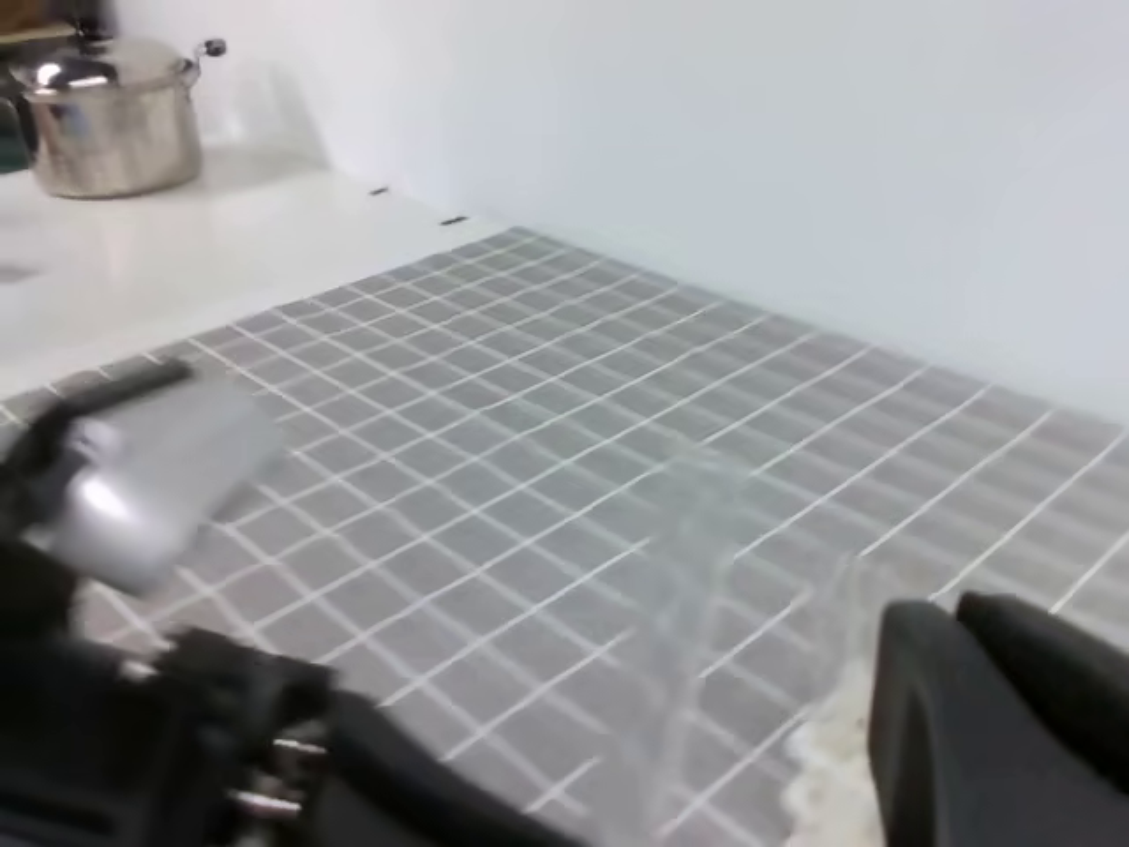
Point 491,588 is 0.0 cm above the table.
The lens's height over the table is 36.4 cm.
